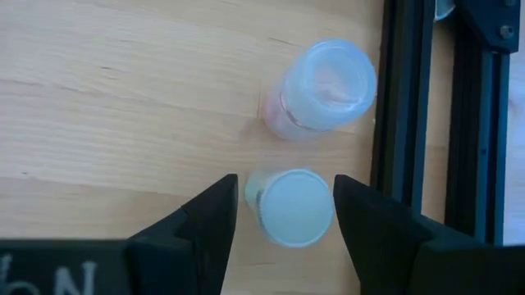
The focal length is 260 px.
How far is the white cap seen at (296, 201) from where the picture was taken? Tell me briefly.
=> I'd estimate 9 cm.
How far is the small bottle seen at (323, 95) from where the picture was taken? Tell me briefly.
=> I'd estimate 9 cm.
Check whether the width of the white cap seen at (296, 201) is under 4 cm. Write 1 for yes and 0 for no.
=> 1
